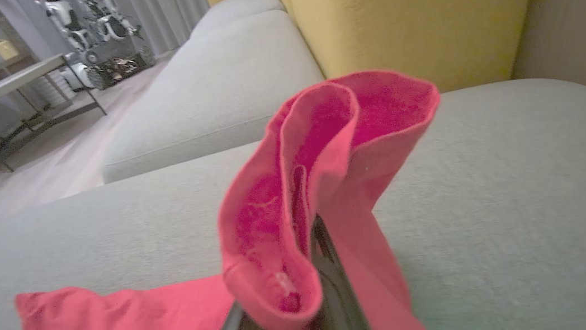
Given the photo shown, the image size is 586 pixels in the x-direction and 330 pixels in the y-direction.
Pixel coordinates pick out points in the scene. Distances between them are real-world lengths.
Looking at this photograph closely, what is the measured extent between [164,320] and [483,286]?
23.0cm

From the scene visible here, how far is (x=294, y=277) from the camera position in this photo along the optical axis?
0.069 m

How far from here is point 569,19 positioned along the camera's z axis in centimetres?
40.4

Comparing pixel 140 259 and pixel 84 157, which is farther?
pixel 84 157

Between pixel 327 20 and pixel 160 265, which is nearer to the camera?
pixel 160 265

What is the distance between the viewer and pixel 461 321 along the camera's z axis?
0.159 m

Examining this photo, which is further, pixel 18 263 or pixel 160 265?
pixel 18 263

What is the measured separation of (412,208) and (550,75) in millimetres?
429

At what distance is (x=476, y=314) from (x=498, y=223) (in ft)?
0.257

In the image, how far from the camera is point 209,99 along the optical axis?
64.3cm

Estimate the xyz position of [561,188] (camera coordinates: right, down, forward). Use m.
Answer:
(0.220, 0.018, 0.217)

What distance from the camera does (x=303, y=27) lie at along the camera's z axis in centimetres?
96.8

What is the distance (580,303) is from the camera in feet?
0.492

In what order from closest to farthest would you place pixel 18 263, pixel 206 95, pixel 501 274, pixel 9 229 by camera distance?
1. pixel 501 274
2. pixel 18 263
3. pixel 9 229
4. pixel 206 95

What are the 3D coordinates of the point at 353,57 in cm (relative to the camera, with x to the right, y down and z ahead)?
(10.3, -18.2, 49.6)

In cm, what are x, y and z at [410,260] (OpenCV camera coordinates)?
(8.7, 7.1, 19.7)

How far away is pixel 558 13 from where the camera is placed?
1.369 feet

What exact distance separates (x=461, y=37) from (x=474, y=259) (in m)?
0.406

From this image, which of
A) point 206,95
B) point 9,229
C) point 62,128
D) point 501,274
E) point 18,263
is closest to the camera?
point 501,274

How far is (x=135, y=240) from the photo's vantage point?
29.5 cm

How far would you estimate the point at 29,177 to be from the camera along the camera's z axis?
5.288ft

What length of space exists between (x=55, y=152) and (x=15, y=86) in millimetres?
431

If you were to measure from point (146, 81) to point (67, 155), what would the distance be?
1135mm
